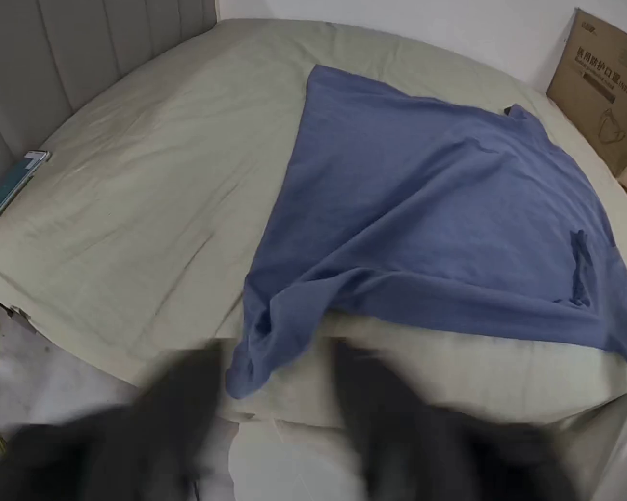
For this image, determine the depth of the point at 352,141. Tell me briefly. It's 13.1 inches away.
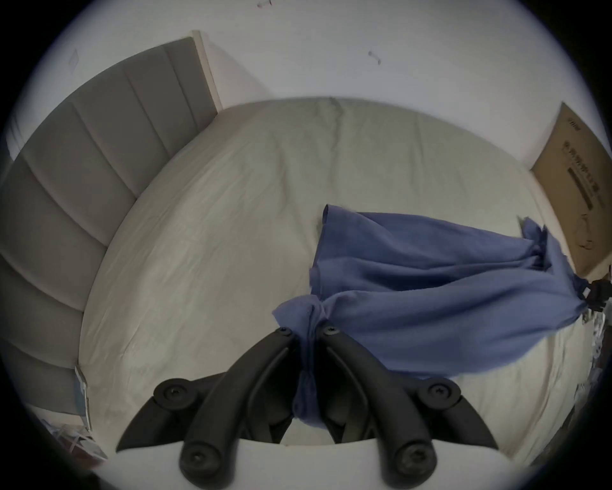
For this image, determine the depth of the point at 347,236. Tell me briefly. It's 7.8 inches away.
